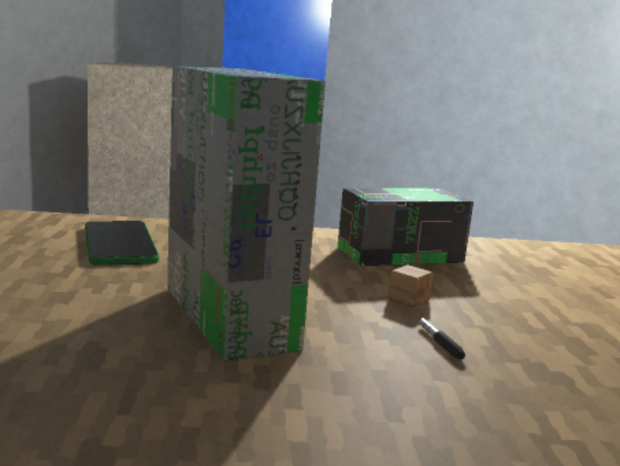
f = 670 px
Operator: Which of the box at (404, 226) and the plug at (444, 340) is at the front, depth-wise?
Robot: the plug
Operator: What's the depth to the point at (152, 195)? Roughly is fine.
Robot: about 2529 millimetres
Operator: Who's closer to the camera, the point at (252, 21) or the phone at (119, 243)?
Robot: the phone at (119, 243)
Operator: How far is the point at (444, 340) from where the picture was taken? Roughly is fine.
Robot: about 536 millimetres
